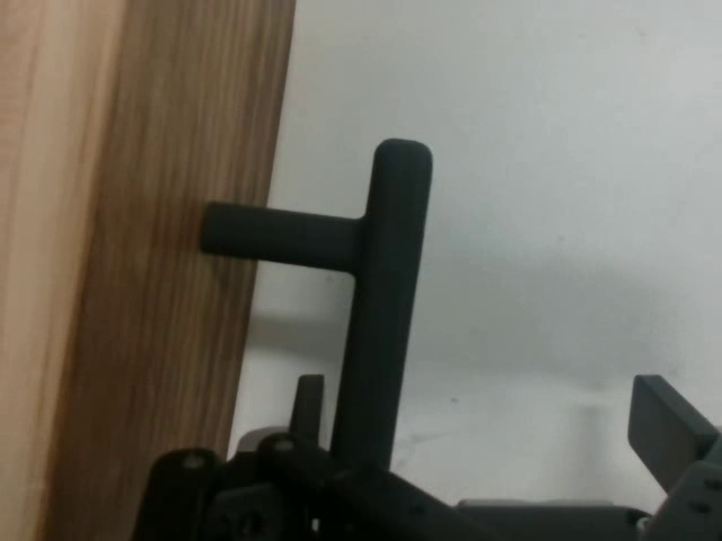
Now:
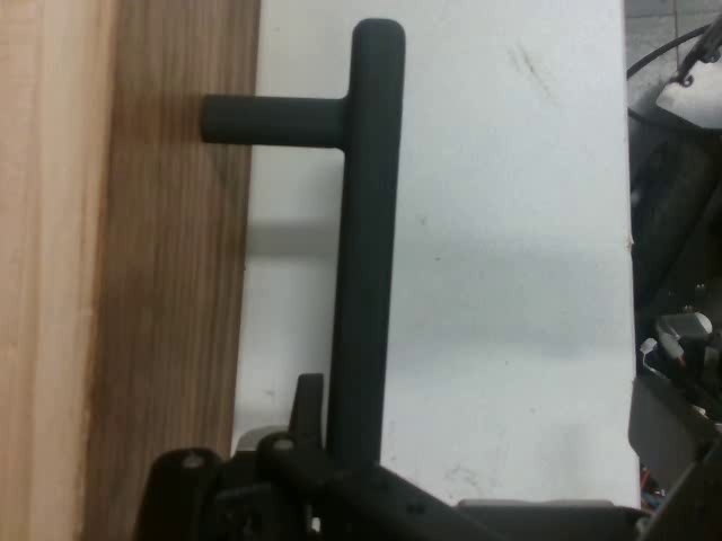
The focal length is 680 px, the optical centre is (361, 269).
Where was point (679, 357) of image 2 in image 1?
out of view
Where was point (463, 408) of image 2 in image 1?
out of view
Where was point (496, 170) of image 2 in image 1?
out of view
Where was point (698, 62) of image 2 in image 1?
out of view
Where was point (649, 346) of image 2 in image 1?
out of view
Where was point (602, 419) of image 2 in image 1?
out of view
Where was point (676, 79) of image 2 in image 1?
out of view
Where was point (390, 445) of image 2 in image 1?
out of view
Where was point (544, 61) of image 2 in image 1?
out of view
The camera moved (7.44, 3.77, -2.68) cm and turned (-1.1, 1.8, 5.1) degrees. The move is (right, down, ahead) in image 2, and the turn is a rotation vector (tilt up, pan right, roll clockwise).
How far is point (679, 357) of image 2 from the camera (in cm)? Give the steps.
Same point in image 1: out of view, so can't triangulate
Depth ≈ 61.8 cm
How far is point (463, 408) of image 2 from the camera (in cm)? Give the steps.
Same point in image 1: out of view, so can't triangulate
Depth ≈ 25.0 cm
